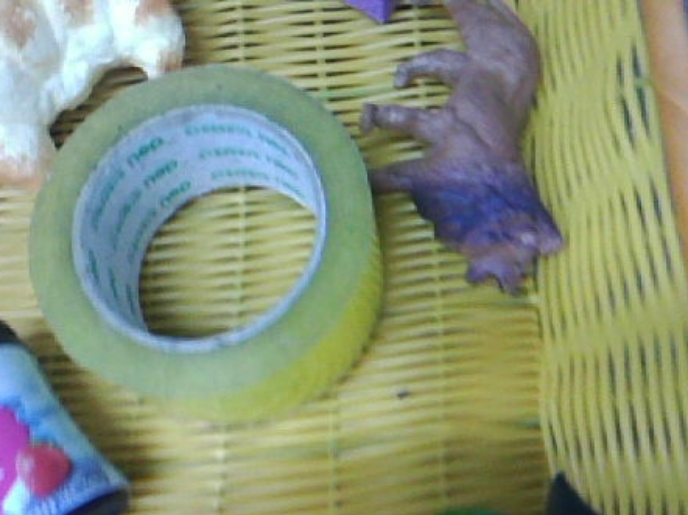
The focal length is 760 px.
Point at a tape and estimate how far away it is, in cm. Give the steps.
Pixel: (189, 133)
Opposite edges: (178, 73), (227, 421)
Span in the image = √((227 − 178)² + (421 − 73)²) = 351 px
True span ≈ 11.8 cm
Distance = focal length × true span ÷ span in the image = 760 × 11.8 ÷ 351 = 25.5 cm
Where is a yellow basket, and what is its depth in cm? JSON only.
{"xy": [603, 377], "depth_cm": 24.5}
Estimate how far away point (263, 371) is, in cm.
22.7
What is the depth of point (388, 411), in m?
0.273
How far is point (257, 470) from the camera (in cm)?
26.9
